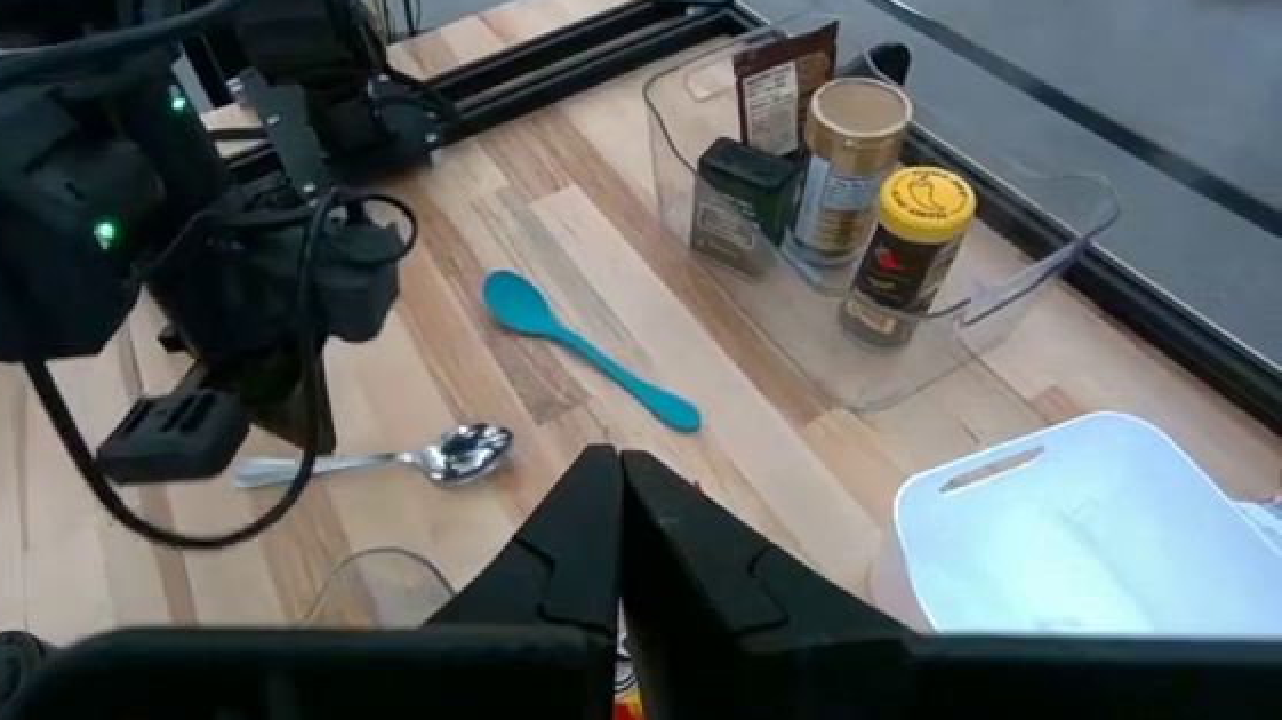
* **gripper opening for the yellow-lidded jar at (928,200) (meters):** 0.05
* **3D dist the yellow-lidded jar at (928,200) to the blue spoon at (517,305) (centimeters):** 26
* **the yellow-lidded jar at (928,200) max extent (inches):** 4
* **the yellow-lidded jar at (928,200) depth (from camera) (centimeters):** 40
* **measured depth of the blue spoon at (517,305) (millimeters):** 517
